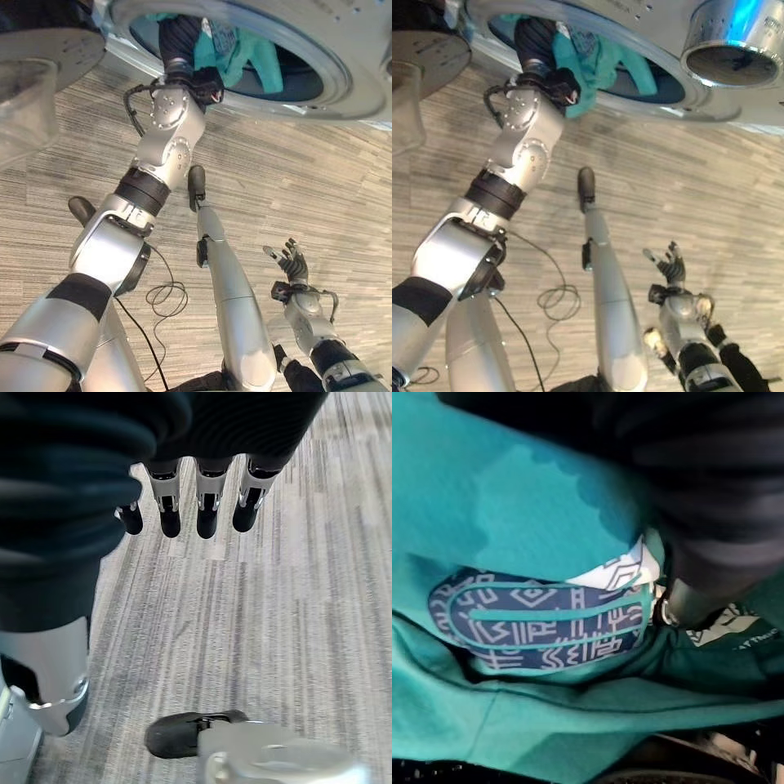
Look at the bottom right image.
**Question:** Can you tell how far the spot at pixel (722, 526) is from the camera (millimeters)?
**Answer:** 77 millimeters.

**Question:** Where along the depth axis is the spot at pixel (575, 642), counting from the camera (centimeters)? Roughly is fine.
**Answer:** 10 centimeters.

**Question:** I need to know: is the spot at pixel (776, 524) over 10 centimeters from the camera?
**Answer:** No.

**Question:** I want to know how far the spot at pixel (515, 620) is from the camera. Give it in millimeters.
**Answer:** 93 millimeters.

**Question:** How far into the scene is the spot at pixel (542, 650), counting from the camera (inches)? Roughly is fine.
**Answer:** 4 inches.

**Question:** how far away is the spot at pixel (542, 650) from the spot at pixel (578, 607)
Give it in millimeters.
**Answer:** 25 millimeters.

